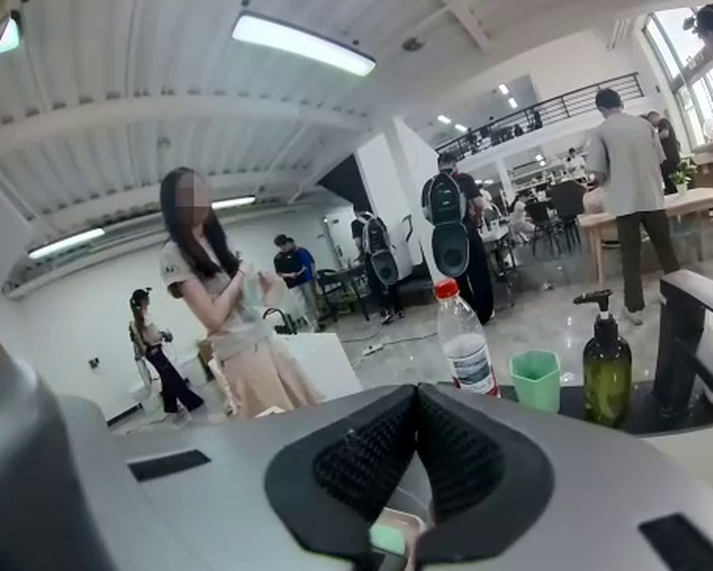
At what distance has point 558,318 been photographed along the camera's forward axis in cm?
156.8

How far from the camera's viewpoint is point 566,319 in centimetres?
148.3

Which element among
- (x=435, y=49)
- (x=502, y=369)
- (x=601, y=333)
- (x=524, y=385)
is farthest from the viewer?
(x=435, y=49)

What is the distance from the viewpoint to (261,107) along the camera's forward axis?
2.122 metres

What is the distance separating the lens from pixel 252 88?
1.926 m

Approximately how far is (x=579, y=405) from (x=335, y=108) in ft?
11.624

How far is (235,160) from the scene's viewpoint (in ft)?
10.436

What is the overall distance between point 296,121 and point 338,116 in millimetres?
608

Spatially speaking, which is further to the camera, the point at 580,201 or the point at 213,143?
the point at 213,143

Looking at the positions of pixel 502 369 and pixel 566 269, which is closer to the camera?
pixel 502 369

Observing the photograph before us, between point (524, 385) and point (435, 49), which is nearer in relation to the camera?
point (524, 385)

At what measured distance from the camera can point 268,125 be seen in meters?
2.627

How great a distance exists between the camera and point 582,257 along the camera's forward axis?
1776mm

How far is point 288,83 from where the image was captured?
2005mm

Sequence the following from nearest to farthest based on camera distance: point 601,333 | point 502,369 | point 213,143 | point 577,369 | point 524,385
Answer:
1. point 601,333
2. point 524,385
3. point 577,369
4. point 502,369
5. point 213,143

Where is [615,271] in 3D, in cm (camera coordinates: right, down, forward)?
(269.8, -8.5, 156.4)

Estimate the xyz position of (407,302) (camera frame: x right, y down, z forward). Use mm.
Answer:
(771, 273, 3578)

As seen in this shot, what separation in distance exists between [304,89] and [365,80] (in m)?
0.715

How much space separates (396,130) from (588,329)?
10.554 feet

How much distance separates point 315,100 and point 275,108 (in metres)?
0.515

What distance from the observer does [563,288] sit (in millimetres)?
1932

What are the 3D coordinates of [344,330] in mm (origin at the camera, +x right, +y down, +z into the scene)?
(-185, 683, 3614)

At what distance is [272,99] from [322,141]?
1332 millimetres
